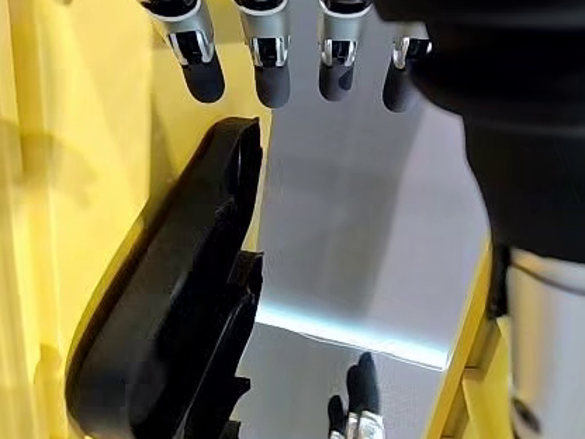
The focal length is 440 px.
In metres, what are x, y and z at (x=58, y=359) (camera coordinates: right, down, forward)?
(-0.110, 0.066, 0.212)

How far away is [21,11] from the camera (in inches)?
5.67

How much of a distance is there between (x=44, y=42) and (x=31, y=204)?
6.1 centimetres

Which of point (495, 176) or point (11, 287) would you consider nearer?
point (495, 176)

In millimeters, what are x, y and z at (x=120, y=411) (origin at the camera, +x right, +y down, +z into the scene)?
(-83, 93, 219)

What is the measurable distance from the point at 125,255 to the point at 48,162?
9.8cm

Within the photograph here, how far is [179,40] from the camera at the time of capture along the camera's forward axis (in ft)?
0.437

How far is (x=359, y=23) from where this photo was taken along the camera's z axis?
0.153m

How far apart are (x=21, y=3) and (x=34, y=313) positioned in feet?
0.404

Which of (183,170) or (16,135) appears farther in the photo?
(183,170)

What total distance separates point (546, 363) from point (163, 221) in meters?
0.261

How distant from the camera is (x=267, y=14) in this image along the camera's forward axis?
143 millimetres

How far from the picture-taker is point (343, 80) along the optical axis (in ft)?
0.599

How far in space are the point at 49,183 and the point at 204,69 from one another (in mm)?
77

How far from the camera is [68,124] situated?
176 millimetres

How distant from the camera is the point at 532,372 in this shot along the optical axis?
2.82 inches

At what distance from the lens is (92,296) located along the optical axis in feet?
0.748

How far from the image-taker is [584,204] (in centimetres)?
5.7

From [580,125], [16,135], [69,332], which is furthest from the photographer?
[69,332]

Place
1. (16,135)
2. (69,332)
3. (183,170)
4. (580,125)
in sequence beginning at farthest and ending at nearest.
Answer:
(183,170) → (69,332) → (16,135) → (580,125)

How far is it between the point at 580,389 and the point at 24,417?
0.229m

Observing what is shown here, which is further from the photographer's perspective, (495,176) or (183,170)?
(183,170)

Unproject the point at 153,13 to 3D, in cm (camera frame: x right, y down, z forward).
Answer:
(-3.8, -5.7, 12.1)
